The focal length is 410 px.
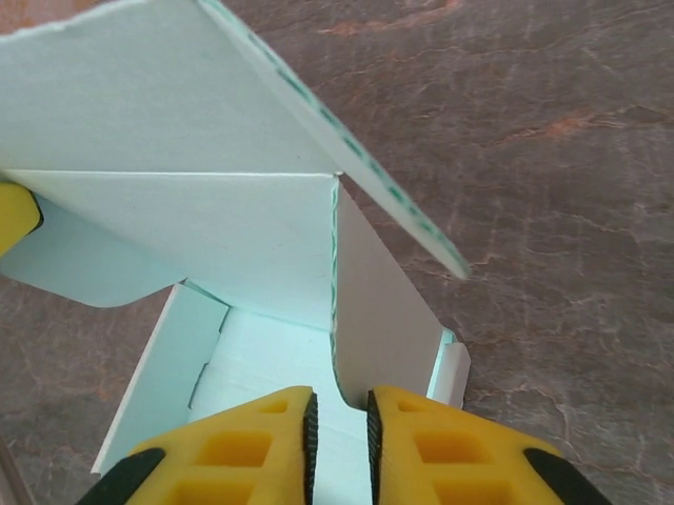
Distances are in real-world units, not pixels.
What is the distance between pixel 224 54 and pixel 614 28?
22.2 cm

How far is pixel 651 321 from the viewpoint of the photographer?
0.528ft

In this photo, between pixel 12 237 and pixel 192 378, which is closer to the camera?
pixel 12 237

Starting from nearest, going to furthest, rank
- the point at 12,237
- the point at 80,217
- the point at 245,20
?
the point at 12,237, the point at 80,217, the point at 245,20

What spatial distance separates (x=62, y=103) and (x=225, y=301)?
0.160 metres

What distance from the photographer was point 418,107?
0.782 ft

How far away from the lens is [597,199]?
182 millimetres

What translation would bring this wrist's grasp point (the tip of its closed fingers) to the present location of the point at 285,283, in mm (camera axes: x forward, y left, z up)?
(66, 22, 22)

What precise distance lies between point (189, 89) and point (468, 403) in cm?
16.8

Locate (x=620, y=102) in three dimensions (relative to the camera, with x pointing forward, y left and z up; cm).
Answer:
(19.0, -13.0, 6.8)

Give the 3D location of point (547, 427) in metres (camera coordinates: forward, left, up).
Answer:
(0.166, -0.084, -0.073)

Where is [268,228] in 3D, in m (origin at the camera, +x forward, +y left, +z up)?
(0.117, 0.021, 0.006)

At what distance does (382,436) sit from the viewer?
69mm

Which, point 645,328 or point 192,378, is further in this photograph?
point 192,378

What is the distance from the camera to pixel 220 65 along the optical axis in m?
0.063

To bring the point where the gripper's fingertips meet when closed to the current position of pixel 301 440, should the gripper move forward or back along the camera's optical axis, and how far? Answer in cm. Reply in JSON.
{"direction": "back", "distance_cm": 2.5}

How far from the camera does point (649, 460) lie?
5.87 inches

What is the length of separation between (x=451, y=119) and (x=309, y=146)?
0.572 feet

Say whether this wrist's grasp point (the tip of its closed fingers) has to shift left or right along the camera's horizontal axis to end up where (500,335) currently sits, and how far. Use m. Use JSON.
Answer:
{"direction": "right", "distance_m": 0.071}

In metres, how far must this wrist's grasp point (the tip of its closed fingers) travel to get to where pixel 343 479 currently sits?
0.121

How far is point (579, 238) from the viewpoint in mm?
181

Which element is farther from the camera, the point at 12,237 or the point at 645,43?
the point at 645,43

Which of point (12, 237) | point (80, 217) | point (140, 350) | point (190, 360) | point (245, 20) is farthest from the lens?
point (245, 20)

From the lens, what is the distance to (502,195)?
0.202 metres

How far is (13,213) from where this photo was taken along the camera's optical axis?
141mm

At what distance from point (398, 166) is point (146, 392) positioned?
182 millimetres

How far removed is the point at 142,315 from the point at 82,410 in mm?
80
